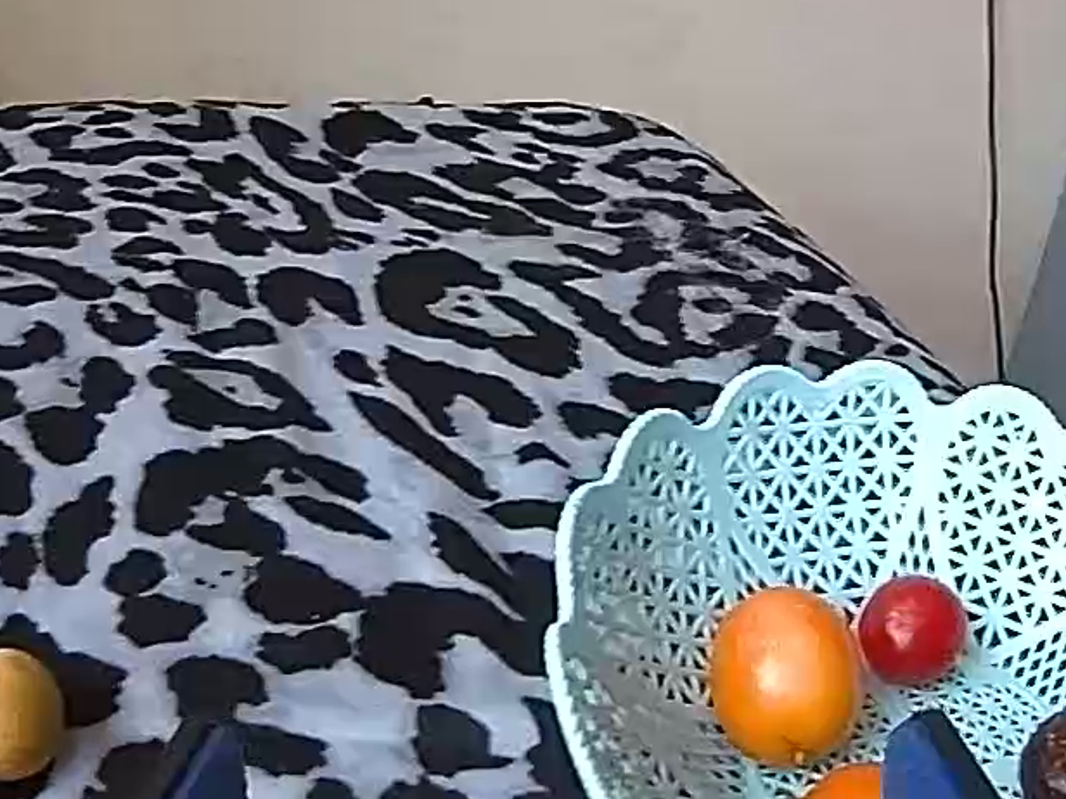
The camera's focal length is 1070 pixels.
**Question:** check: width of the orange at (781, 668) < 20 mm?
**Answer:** No

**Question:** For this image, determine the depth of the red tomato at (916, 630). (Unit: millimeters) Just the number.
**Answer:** 262

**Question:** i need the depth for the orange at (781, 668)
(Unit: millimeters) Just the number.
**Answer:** 230

